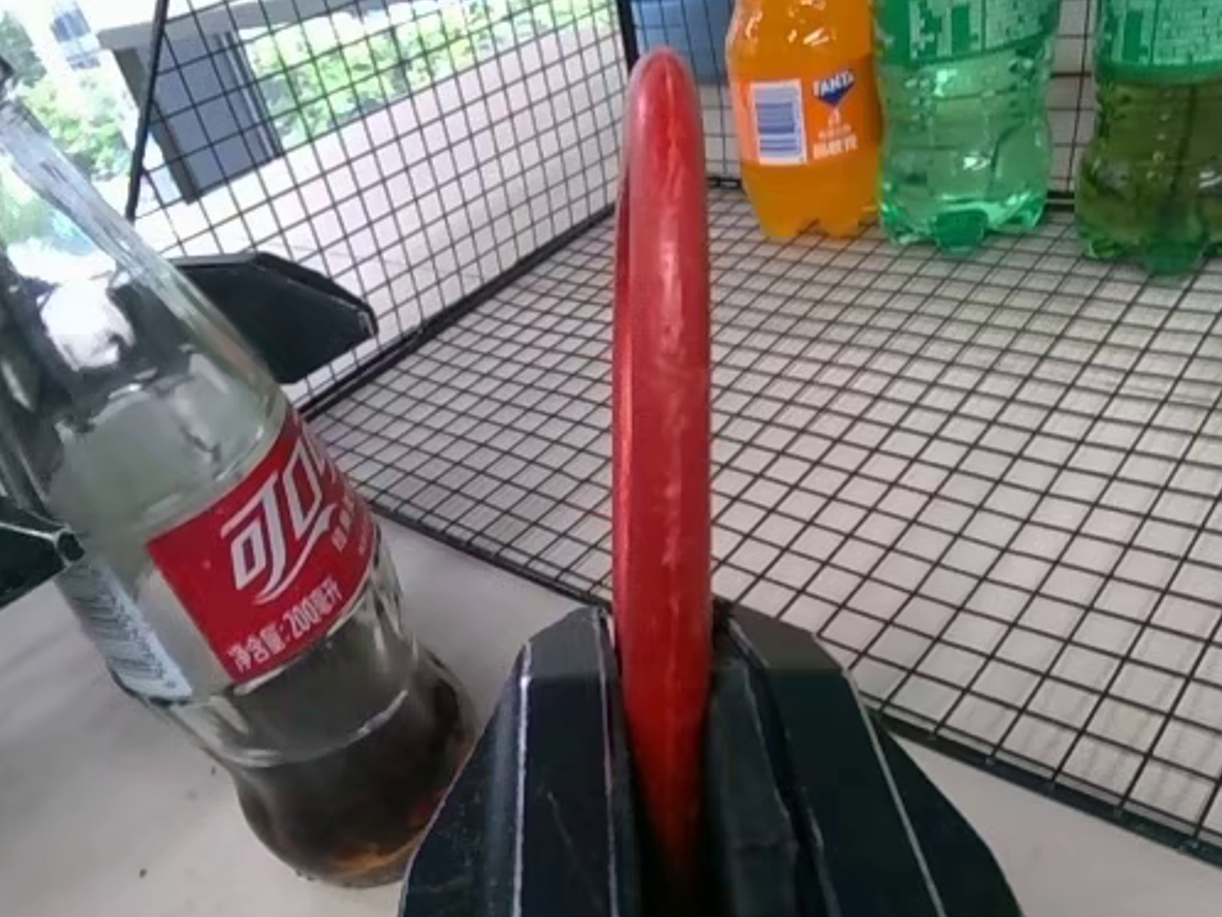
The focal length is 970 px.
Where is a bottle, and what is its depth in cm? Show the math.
Location: (232, 588)
Opposite edges: (13, 497), (245, 345)
Size in the image = sqrt((245 - 13)^2 + (497 - 345)^2) = 277 px
Actual size ≈ 4.6 cm
Distance from the camera = focal length * actual size / size in the image = 970 * 4.6 / 277 = 16.1 cm
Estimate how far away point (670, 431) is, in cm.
6.7
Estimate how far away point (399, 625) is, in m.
0.210
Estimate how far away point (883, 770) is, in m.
0.067
